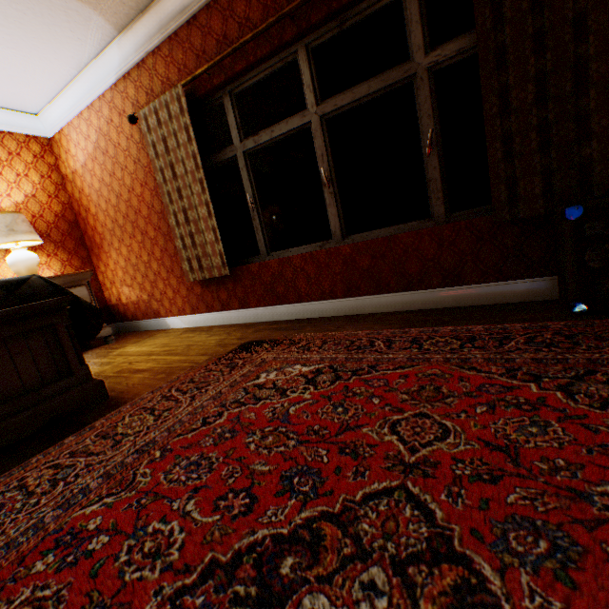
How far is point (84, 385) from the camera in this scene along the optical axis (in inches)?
78.7

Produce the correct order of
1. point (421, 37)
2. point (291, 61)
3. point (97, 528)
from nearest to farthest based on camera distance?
1. point (97, 528)
2. point (421, 37)
3. point (291, 61)

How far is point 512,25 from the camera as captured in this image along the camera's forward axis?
5.83 feet

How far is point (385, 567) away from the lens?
661mm

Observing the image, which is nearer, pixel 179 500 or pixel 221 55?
pixel 179 500

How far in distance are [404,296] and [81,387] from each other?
8.08 feet

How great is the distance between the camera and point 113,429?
5.19ft

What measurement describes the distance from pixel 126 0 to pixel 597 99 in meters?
3.79

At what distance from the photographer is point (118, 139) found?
3723mm

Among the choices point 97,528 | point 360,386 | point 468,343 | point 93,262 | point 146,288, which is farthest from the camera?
point 93,262

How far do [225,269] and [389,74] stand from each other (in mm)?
2270

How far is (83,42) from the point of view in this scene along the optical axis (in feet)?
10.3

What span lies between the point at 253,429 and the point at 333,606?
2.41 feet

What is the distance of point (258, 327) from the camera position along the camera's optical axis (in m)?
3.18

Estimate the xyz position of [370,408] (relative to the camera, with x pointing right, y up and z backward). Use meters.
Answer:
(0.27, -0.42, -1.24)

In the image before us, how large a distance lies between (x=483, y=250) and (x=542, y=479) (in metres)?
1.83

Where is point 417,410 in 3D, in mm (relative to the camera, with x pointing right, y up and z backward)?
(429, -403, -1157)

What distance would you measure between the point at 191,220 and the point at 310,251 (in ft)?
4.69

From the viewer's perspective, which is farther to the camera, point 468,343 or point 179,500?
point 468,343

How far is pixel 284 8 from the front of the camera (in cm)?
243

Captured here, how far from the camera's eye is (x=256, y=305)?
3410 millimetres

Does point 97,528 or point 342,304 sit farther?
point 342,304

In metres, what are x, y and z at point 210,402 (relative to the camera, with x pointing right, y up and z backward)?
(-0.50, -0.52, -1.61)
